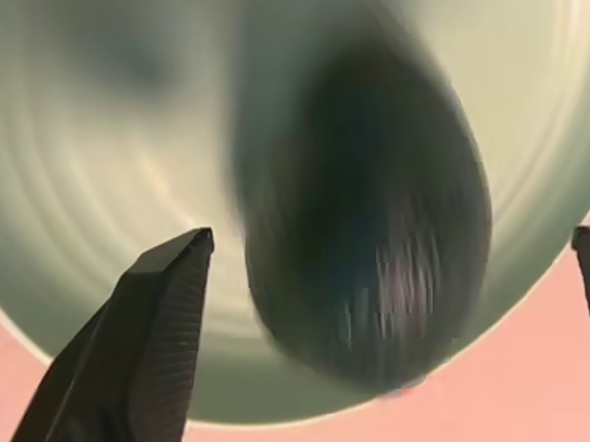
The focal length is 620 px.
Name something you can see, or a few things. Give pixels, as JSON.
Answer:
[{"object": "dark green avocado", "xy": [375, 228]}]

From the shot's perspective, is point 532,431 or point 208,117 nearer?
point 208,117

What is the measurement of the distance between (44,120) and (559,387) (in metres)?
0.261

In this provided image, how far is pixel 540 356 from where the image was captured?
273 mm

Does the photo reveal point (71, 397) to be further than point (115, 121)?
No

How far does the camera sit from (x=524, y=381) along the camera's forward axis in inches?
10.88

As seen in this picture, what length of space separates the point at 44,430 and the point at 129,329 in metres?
0.019

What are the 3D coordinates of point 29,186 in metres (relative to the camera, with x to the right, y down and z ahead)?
(-0.061, -0.008, 0.147)

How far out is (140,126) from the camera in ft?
0.494

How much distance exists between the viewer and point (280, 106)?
16.2 cm

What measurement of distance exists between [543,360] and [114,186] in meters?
0.210

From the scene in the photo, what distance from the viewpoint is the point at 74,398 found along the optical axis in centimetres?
8.2

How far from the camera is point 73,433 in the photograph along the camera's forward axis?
7.8cm

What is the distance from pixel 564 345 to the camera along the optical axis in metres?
0.278

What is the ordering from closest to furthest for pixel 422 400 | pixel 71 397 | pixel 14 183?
pixel 71 397, pixel 14 183, pixel 422 400

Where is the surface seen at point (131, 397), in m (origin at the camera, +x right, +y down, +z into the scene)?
(-0.021, 0.023, 0.083)

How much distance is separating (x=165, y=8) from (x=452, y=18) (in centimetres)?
7.8

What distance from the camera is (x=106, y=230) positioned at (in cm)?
16.0
